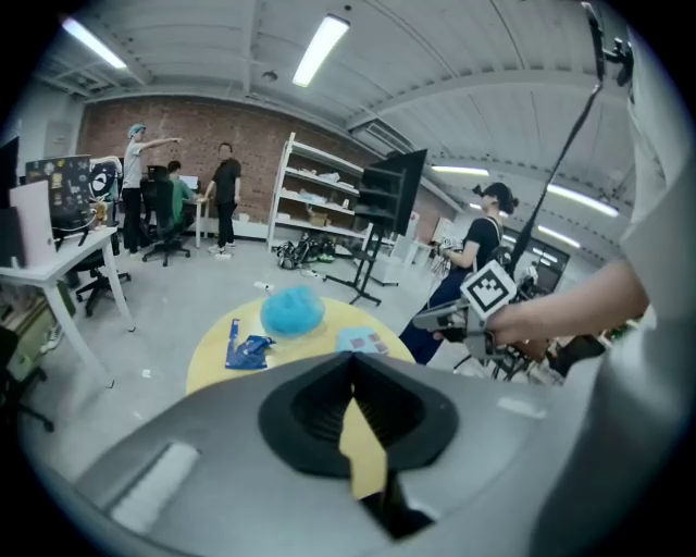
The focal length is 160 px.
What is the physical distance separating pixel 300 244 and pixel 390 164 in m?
1.79

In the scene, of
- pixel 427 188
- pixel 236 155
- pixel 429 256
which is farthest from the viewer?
pixel 429 256

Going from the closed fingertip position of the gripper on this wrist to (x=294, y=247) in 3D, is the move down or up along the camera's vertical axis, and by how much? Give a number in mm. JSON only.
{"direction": "up", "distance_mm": 402}

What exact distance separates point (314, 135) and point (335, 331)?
3.71 meters

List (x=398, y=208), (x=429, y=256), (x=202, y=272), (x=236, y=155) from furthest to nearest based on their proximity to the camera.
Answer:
(x=429, y=256), (x=236, y=155), (x=202, y=272), (x=398, y=208)

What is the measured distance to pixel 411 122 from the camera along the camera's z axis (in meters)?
2.18

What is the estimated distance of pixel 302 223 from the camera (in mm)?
2769

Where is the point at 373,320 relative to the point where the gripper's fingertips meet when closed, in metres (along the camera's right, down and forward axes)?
(0.083, 0.136, 0.489)

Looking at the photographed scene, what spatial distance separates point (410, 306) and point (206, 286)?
267.9 cm

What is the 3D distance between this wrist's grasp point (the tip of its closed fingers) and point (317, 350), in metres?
0.35

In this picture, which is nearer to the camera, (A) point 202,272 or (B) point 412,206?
(B) point 412,206

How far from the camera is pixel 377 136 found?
8.552 ft

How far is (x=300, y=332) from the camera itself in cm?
43.3

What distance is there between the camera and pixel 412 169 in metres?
1.19

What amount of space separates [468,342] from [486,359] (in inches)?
2.11

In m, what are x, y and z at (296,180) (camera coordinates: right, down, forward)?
(-1.026, -1.747, 2.862)

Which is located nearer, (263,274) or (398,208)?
(398,208)

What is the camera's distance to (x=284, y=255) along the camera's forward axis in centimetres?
223.7

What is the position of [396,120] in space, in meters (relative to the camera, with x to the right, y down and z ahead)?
(0.835, -2.676, 2.252)

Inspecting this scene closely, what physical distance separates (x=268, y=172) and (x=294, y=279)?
215.1cm

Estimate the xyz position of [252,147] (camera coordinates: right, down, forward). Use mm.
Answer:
(-1735, -2211, 2284)

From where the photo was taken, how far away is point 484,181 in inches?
123.20

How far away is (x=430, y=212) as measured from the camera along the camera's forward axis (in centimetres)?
519.2

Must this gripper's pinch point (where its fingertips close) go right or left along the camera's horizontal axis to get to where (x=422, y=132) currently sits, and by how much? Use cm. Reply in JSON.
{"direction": "right", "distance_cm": 135.0}

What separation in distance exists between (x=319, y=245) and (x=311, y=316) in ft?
8.04

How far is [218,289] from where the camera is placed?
4.736 feet

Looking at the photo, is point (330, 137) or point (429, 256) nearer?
point (330, 137)
